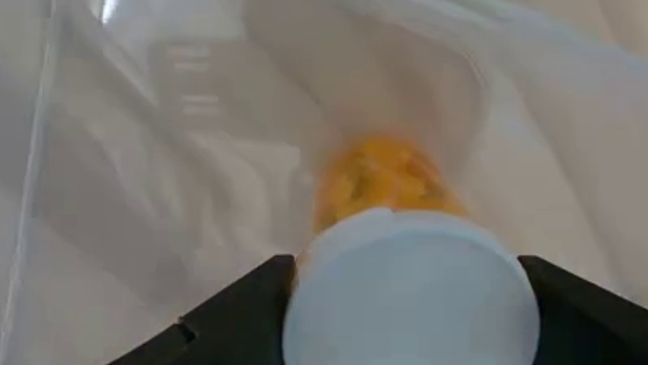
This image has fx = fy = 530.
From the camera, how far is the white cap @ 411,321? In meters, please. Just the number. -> 0.090
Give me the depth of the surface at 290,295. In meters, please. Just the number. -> 0.092
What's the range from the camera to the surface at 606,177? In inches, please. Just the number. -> 6.8
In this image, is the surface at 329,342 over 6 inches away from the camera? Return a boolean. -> False
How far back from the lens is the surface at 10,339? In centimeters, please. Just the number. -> 18.9
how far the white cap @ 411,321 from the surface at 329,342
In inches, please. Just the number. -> 0.6
